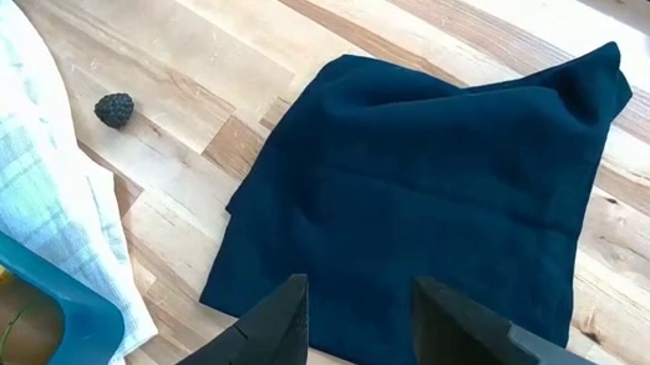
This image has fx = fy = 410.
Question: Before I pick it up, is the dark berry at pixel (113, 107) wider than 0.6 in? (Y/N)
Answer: Y

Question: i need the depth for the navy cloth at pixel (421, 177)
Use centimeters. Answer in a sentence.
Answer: The distance from the camera to the navy cloth at pixel (421, 177) is 26.3 cm.

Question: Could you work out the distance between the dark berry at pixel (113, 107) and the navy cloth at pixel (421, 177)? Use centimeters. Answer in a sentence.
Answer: The Euclidean distance from the dark berry at pixel (113, 107) to the navy cloth at pixel (421, 177) measures 22.6 cm.

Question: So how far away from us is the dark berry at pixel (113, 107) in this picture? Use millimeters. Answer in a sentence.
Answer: Along the camera's viewing axis, the dark berry at pixel (113, 107) is 294 mm out.

